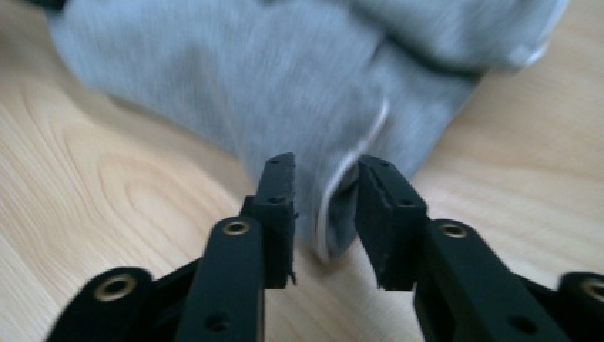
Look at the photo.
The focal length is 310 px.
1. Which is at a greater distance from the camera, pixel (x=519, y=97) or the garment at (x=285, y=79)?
Probably pixel (x=519, y=97).
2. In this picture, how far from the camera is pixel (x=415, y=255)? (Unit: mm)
That's 75 millimetres.
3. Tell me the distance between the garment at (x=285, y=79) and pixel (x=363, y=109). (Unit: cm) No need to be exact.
About 4 centimetres apart.
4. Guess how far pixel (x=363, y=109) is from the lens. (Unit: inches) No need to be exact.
The camera is 5 inches from pixel (x=363, y=109).
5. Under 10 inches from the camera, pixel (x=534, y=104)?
Yes
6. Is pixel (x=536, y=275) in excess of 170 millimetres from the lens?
No
